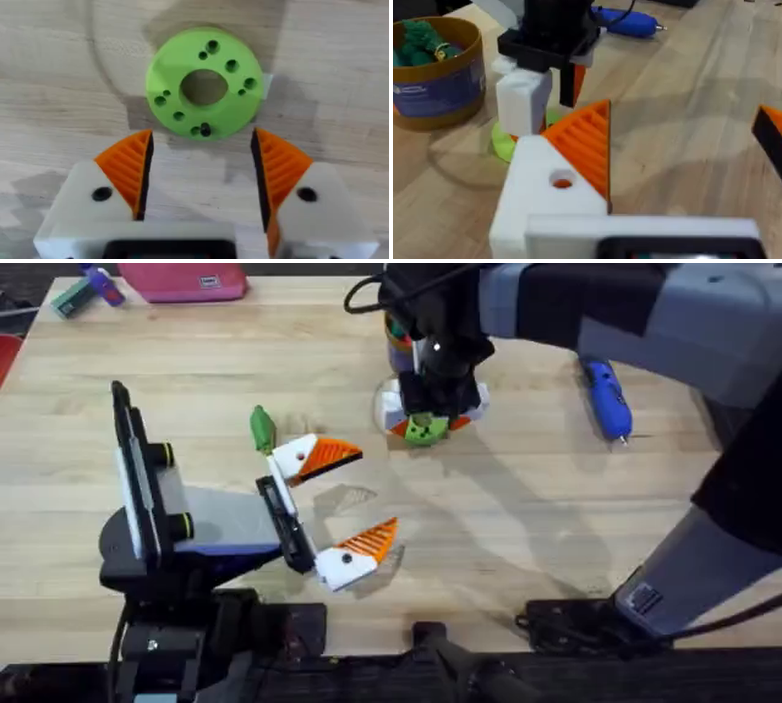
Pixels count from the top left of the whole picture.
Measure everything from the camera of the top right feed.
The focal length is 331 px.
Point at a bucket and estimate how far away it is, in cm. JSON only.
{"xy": [423, 72], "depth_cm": 35.7}
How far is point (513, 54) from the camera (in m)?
0.274
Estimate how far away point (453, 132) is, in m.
0.415
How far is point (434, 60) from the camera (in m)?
0.424
